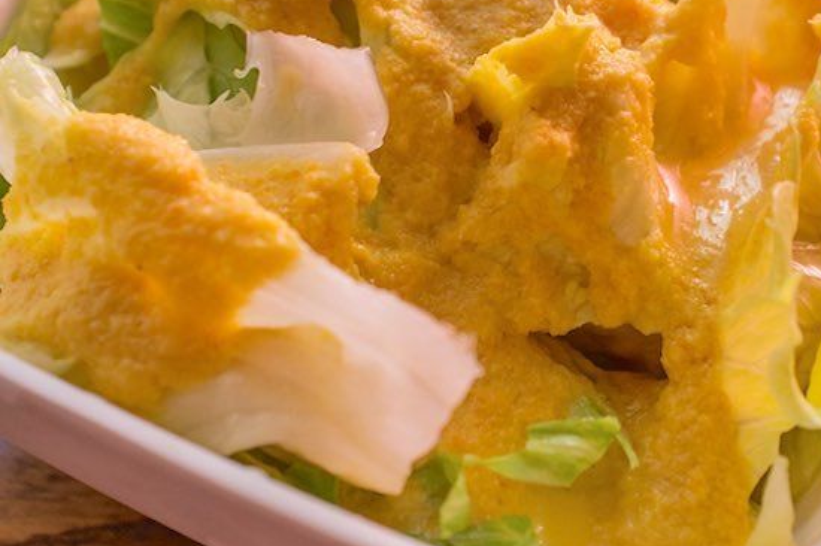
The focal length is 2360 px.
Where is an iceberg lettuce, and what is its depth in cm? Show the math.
Position in the image: (332, 378)
Edge pixels: (164, 402), (478, 372)
Size in pixels = √((478 - 164)² + (402 - 372)²) = 315 px
Real size ≈ 3.5 cm
Depth = focal length · real size / size in pixels = 2360 · 3.5 / 315 = 26.2 cm
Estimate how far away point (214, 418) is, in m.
0.26
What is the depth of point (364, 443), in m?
0.26
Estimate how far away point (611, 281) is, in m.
0.29
